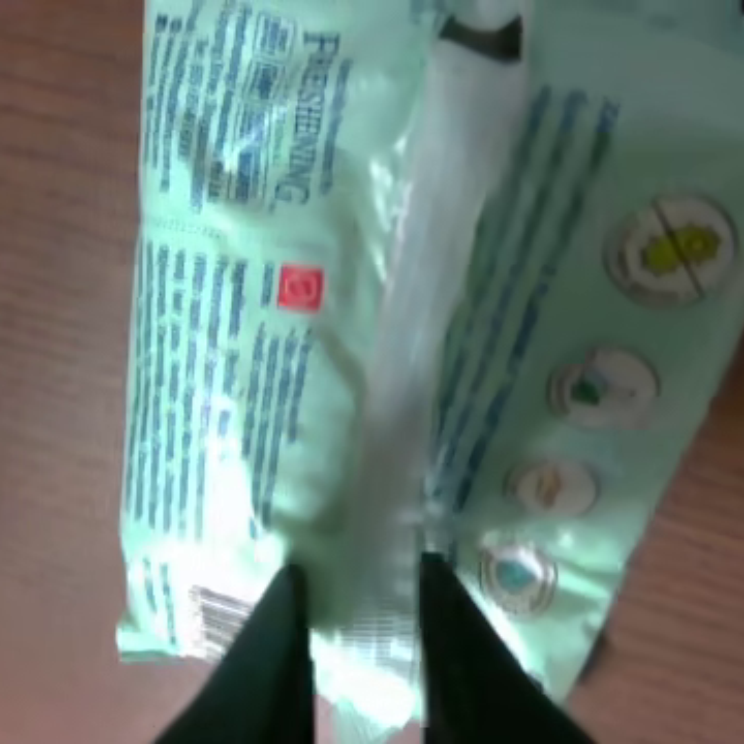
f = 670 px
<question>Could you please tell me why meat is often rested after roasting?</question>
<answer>Resting lets the juices settle so that less is lost when the meat is carved.</answer>
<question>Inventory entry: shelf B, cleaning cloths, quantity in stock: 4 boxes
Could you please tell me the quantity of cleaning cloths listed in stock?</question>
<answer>4 boxes</answer>
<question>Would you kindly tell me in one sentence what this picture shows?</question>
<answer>It shows pale green printed plastic packaging on a brown wood-grain surface, with two dark gripper fingers in front of it.</answer>
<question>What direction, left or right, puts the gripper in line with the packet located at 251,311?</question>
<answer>left</answer>
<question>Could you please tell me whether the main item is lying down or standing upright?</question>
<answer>It is lying down on the surface.</answer>
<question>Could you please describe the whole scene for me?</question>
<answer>Shiny pale green plastic packaging, printed with dark blue text and a few round pictures, rests on a brown wood-grain surface. A whitish strip runs down its middle, and a barcode is visible near the bottom left. Two dark gripper fingers reach in from the bottom edge of the photo.</answer>
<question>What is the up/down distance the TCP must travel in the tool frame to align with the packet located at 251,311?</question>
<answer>up 4.3 centimetres</answer>
